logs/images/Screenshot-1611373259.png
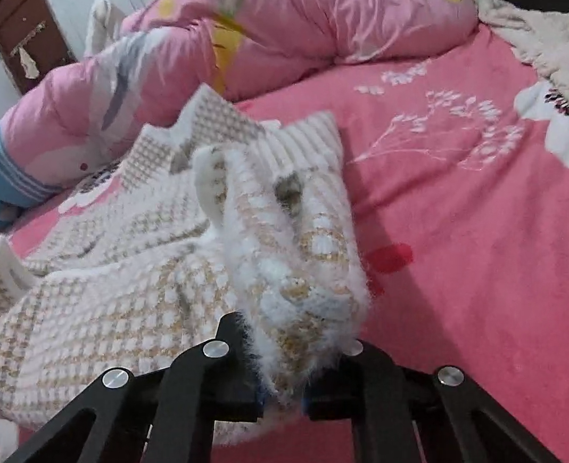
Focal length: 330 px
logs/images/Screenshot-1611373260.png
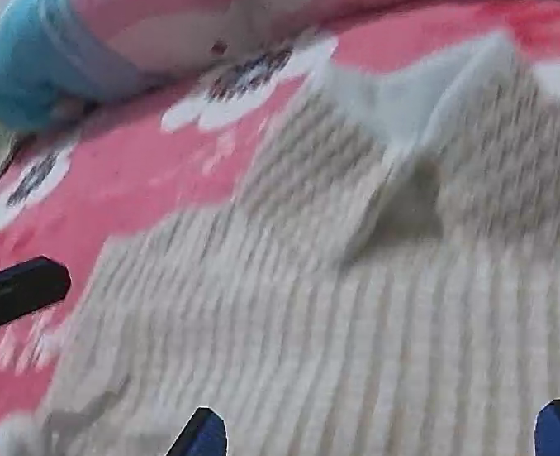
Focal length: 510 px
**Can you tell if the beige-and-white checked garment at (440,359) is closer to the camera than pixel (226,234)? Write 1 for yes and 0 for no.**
1

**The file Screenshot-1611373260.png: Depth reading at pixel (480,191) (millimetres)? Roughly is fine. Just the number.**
234

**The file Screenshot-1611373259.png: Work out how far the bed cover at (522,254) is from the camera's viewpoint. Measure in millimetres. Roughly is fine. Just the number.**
186

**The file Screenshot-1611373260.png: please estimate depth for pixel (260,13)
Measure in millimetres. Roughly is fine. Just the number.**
663

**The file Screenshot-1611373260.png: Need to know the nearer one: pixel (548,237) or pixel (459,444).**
pixel (459,444)

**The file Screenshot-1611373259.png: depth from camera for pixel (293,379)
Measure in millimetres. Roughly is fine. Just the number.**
74

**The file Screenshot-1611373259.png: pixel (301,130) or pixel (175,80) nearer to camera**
pixel (301,130)

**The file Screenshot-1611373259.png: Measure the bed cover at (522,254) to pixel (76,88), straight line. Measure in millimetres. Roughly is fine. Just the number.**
810

